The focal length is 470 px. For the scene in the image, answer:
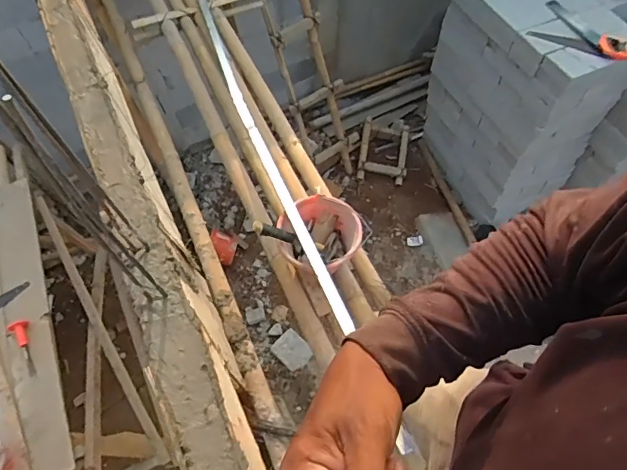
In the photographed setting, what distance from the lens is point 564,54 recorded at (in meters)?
2.344

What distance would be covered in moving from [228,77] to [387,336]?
1.679 meters

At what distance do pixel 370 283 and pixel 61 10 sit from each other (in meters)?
1.187

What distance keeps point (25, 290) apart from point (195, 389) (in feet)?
5.512

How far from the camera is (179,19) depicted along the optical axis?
2143 mm

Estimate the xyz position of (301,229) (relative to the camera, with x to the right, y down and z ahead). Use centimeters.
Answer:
(-3.6, -1.7, 139.2)

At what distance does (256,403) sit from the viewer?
1.345 metres

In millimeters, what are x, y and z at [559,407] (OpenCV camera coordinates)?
(145, 101, 279)

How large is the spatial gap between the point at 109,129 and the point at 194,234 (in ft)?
1.928

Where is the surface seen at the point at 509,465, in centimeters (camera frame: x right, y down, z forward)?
(13.2, 15.6, 32.0)

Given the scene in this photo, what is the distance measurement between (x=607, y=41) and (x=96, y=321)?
9.357 feet

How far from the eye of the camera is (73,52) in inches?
48.57

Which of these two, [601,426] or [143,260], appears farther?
[143,260]

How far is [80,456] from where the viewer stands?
71.56 inches

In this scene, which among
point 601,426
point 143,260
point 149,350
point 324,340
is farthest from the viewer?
point 324,340

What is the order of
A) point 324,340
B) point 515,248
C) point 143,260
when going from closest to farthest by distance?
point 515,248, point 143,260, point 324,340

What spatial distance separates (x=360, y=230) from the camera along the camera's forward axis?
1.386m

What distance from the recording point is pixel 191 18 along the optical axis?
211.1 centimetres

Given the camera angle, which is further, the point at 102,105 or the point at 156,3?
the point at 156,3

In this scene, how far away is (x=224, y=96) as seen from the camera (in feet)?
6.125

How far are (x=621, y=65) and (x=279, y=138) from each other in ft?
5.875

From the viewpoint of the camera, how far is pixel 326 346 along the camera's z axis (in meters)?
1.427

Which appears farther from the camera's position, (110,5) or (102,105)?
(110,5)
